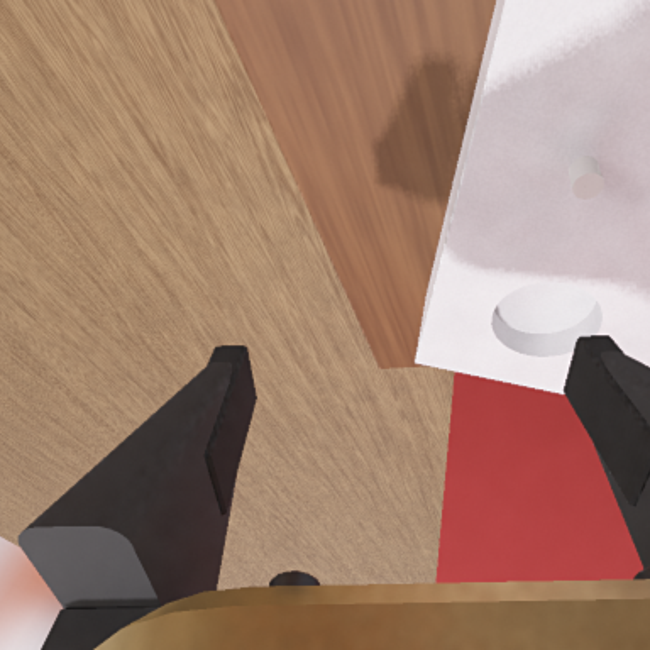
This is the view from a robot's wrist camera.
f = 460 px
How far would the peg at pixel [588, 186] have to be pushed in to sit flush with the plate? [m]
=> 0.01 m
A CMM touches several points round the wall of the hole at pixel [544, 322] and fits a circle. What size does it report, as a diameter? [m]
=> 0.04 m
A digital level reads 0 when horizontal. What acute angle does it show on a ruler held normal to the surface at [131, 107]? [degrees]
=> 90°
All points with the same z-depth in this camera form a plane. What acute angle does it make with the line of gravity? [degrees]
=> 42°
